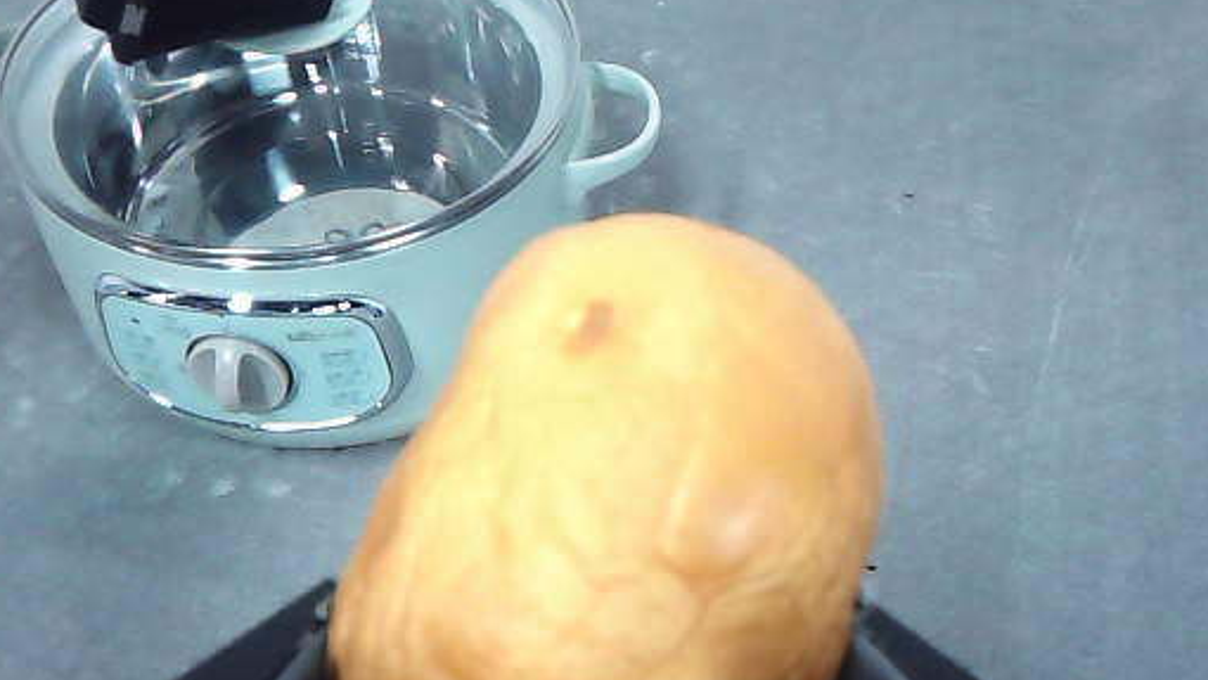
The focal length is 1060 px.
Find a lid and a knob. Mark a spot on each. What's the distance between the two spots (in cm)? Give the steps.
Lid: pixel (335, 140), depth ≈ 55.4 cm
Knob: pixel (235, 368), depth ≈ 40.6 cm
Gap in the image plane ≈ 12.2 cm
Depth gap = 55.4 - 40.6 = 14.8 cm
Straight-line distance = sqrt(gap in the image plane^2 + depth gap^2) = sqrt(12.2^2 + 14.8^2) = 19.2 cm
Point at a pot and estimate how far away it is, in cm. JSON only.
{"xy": [283, 214], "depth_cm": 56.0}
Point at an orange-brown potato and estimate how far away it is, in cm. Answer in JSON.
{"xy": [593, 605], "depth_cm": 9.0}
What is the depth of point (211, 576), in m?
0.455
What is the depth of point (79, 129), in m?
0.463
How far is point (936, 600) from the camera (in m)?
0.454
